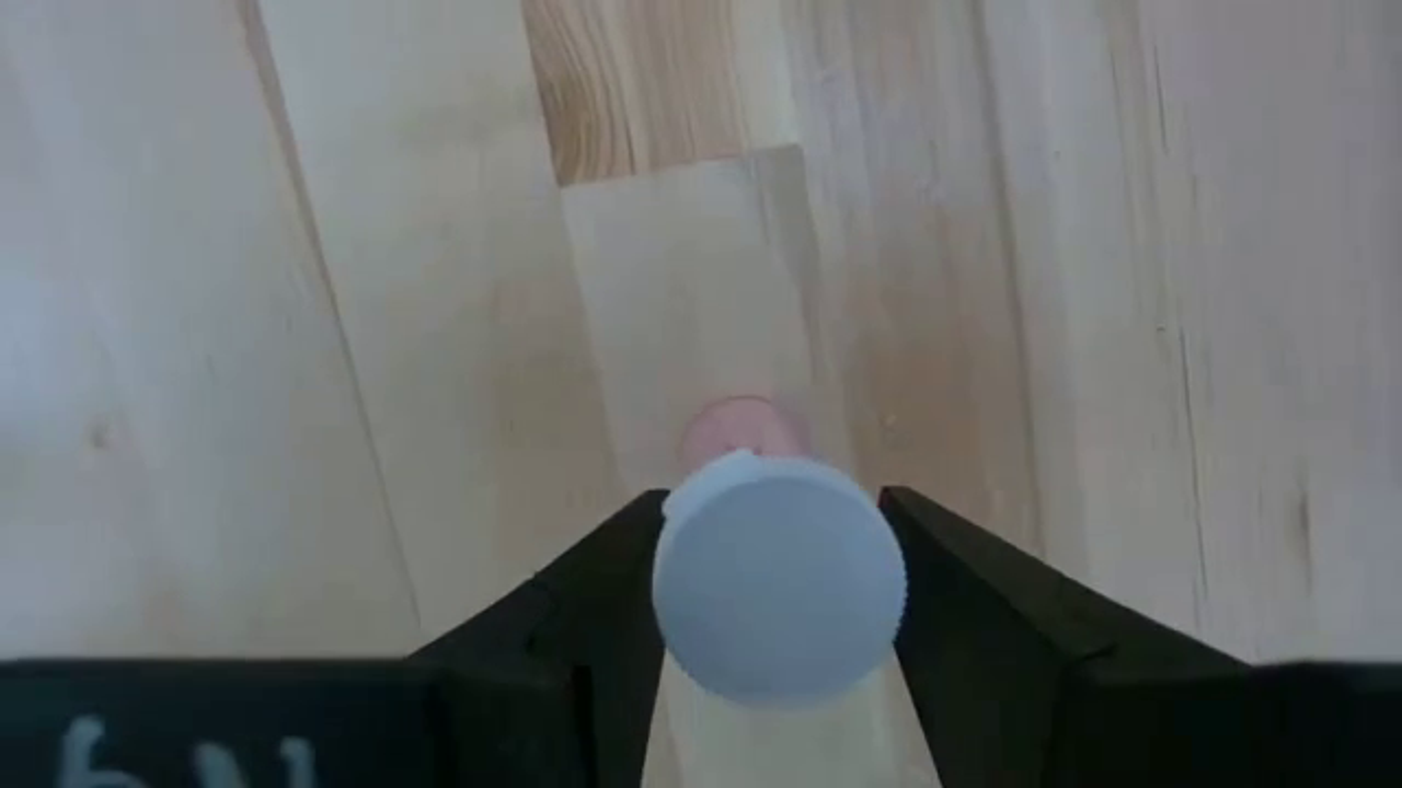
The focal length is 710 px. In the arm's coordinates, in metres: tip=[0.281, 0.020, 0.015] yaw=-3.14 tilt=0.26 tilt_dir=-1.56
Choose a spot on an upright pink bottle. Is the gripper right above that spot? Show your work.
Upright pink bottle: pixel (741, 427)
Going straight down, the gripper lands at: (779, 516)
Offset right in the image ≈ -0.005 m
Offset up in the image ≈ 0.010 m
Image right, in the arm's axes = (cos(yaw), sin(yaw)) = (cos(-3.14), sin(-3.14)) = (-1.000, -0.002)
Image up, in the arm's axes = (-sin(yaw), cos(yaw)) = (0.002, -1.000)
Move = offset right × image right + offset up × image up = -0.005 × (-1.000, -0.002) + 0.010 × (0.002, -1.000) = (0.005, -0.010) m
New position = tip + move = (0.281, 0.020) + (0.005, -0.010) = (0.286, 0.010) m
Distance to move = √(0.005² + (-0.010)²) = 0.011 m
Lined up (within 0.02 m)? 0.011 < 0.02, so yes
